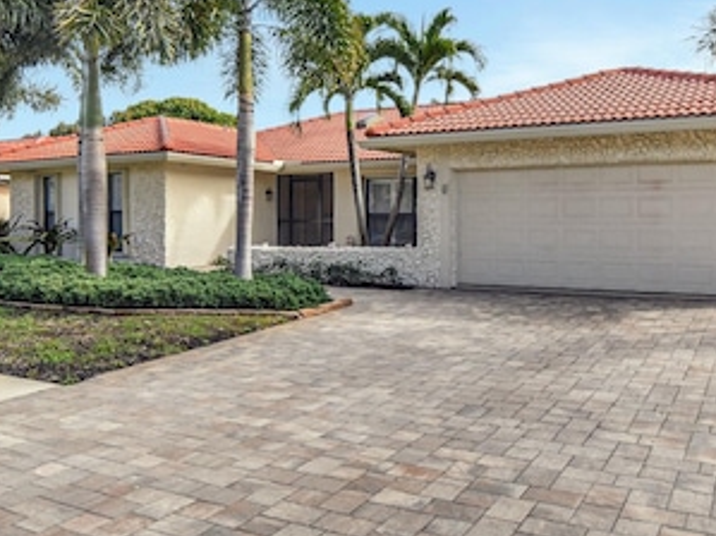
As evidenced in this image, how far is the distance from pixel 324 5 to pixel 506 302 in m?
5.99

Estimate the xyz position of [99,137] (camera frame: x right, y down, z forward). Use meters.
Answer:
(-4.62, -2.34, 12.92)

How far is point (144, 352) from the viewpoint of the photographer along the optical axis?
27.9ft

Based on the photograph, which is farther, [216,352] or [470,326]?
[470,326]

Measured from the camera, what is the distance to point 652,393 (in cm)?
675

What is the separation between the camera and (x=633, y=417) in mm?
5994

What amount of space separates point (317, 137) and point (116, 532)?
63.6ft

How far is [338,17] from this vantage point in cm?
1227

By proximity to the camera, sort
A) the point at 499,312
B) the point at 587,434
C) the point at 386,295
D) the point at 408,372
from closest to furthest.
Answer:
1. the point at 587,434
2. the point at 408,372
3. the point at 499,312
4. the point at 386,295

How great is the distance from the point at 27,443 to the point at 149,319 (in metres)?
5.38

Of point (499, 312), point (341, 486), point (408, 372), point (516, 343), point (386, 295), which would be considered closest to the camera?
point (341, 486)

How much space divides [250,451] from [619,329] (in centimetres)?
663

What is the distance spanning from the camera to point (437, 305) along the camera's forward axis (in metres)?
12.7

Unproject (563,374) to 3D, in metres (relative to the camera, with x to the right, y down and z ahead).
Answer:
(2.06, 1.05, 7.48)

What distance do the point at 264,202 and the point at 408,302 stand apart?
9385 mm

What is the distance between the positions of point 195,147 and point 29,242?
6329 millimetres

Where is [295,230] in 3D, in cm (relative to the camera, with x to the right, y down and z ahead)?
(-185, -112, 2159)

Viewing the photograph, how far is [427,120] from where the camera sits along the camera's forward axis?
15.7 metres

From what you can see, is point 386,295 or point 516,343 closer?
point 516,343

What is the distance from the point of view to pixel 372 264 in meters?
15.8

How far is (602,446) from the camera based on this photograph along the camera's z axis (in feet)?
17.3

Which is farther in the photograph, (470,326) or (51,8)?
(51,8)

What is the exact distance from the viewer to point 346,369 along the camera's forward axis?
774 centimetres
